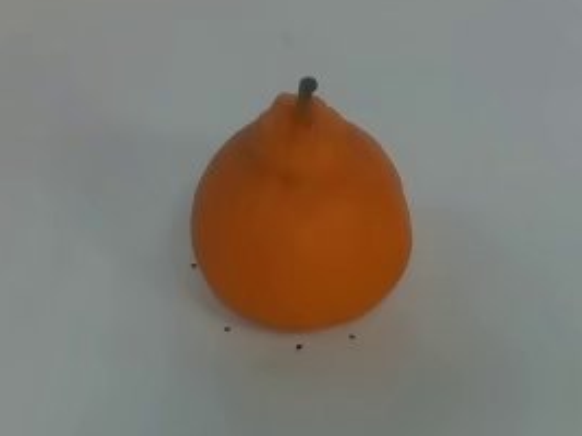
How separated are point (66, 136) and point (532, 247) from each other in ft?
0.658

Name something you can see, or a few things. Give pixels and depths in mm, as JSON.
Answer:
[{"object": "orange", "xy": [301, 219], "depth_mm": 444}]

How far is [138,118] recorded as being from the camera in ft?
1.885

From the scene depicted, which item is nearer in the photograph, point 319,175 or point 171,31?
point 319,175

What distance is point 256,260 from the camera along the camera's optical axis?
1.476 ft

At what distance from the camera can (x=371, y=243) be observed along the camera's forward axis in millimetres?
455

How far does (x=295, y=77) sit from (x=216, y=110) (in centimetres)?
4.1

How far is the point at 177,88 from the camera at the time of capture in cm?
59.0

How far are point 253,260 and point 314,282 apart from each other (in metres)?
0.022

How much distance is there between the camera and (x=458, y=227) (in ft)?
1.718

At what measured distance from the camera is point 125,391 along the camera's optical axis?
45.9 centimetres

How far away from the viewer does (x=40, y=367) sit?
46.8cm

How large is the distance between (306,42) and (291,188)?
185 mm

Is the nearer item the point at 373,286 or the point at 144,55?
the point at 373,286

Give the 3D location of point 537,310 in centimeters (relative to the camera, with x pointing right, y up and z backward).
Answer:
(9.1, -3.4, -48.7)

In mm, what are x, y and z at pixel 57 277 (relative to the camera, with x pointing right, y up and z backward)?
(-88, -23, -504)

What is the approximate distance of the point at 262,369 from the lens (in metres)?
0.466
